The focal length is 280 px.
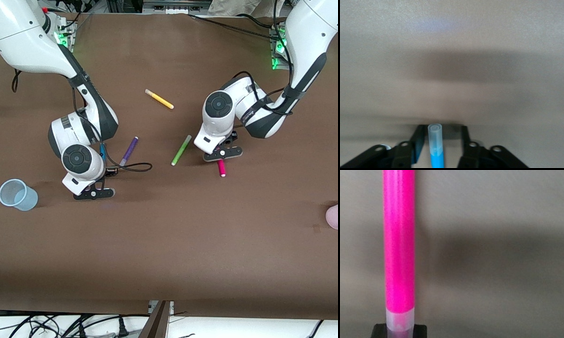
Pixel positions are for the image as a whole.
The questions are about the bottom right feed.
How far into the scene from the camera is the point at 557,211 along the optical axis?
147mm

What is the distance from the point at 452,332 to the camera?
0.17 metres

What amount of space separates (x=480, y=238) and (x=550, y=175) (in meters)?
0.05

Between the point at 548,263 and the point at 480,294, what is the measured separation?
3.9 centimetres

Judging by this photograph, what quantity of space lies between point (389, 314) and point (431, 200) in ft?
0.21

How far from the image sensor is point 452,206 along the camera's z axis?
149 millimetres

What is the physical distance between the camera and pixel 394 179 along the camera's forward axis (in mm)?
123

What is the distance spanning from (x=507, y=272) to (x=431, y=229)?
4.7 centimetres

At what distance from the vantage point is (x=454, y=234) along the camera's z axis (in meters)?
0.15

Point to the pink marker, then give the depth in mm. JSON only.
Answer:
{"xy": [399, 218], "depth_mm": 127}

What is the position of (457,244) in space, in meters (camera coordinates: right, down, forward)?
(0.003, -0.005, 0.154)

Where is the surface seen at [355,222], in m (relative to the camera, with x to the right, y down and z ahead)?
(-0.054, -0.018, 0.153)

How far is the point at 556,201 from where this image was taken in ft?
0.48

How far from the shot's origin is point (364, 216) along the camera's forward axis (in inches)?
5.99

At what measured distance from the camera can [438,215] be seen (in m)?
0.15

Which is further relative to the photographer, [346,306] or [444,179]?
[346,306]

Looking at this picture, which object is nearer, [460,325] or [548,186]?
[548,186]

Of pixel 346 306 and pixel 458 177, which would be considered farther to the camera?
pixel 346 306
